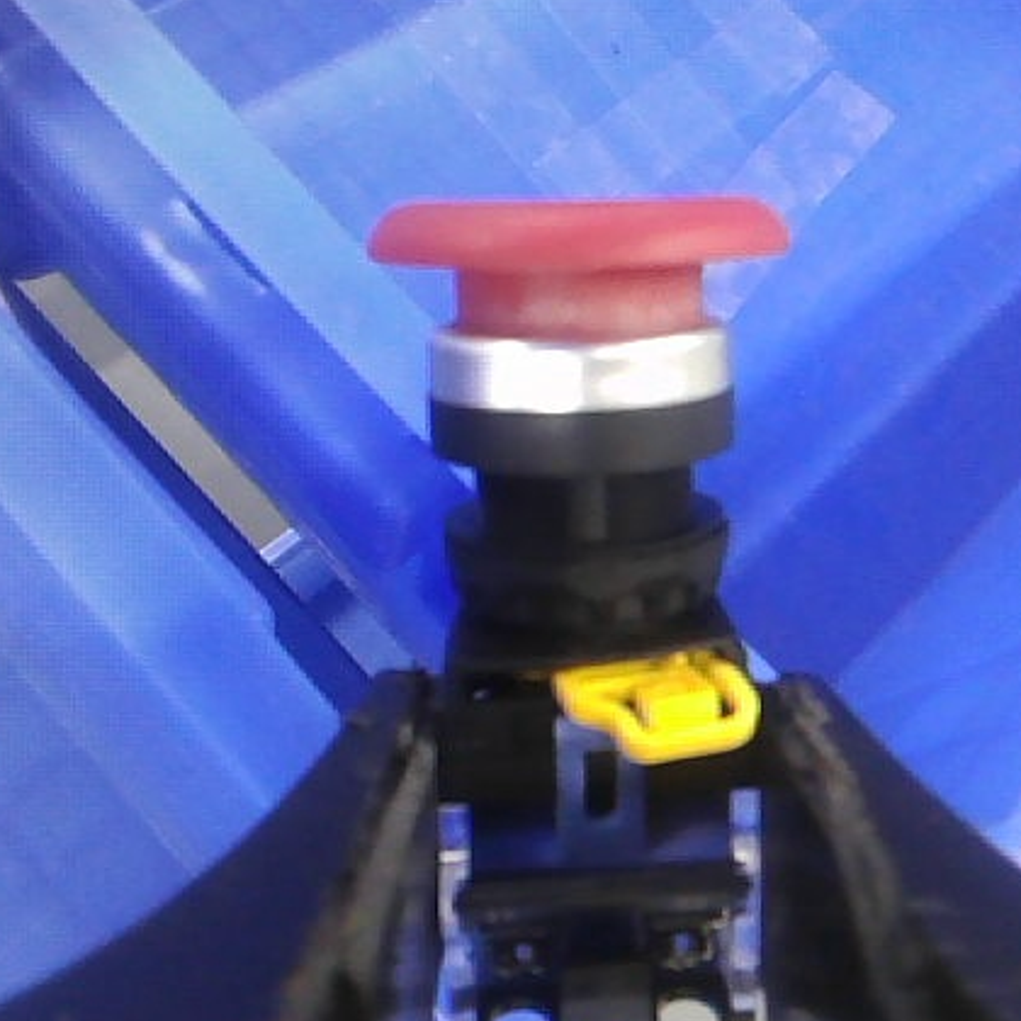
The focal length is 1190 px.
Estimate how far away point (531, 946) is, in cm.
11.3
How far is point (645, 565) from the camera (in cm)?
11.2
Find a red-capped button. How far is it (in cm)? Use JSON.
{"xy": [572, 271], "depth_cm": 10.3}
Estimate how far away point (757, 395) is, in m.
0.425
